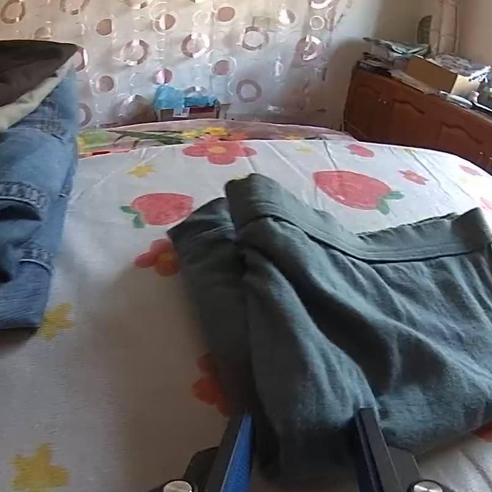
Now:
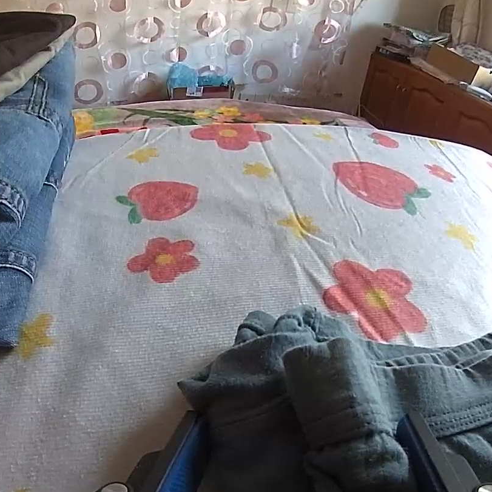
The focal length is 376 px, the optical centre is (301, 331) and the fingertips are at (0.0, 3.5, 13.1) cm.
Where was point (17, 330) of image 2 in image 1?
[40, 315]
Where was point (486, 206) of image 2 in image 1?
[456, 204]
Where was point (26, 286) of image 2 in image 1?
[47, 278]
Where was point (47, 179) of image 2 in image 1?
[61, 190]
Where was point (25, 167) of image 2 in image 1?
[48, 175]
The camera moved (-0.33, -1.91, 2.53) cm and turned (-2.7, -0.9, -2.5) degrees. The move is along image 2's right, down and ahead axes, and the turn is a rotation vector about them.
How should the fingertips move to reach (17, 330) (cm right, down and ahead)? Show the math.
Match in image 1: (40, 315)
Lens distortion: too large to triangulate
Depth by eye: about 11.9 cm
Right of the camera: about -11.4 cm
Down from the camera: about 0.0 cm
Offset = (right, down, depth) - fingertips = (-11.4, 0.0, 11.9) - (0.0, 3.5, 13.1) = (-11.4, -3.5, -1.2) cm
Between the fingers? no
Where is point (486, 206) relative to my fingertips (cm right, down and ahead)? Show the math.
Match in image 1: (456, 204)
Lens distortion: too large to triangulate
Depth by eye: about 28.7 cm
Right of the camera: about 16.1 cm
Down from the camera: about -10.9 cm
Offset = (right, down, depth) - fingertips = (16.1, -10.9, 28.7) - (0.0, 3.5, 13.1) = (16.1, -14.4, 15.6) cm
Between the fingers? no
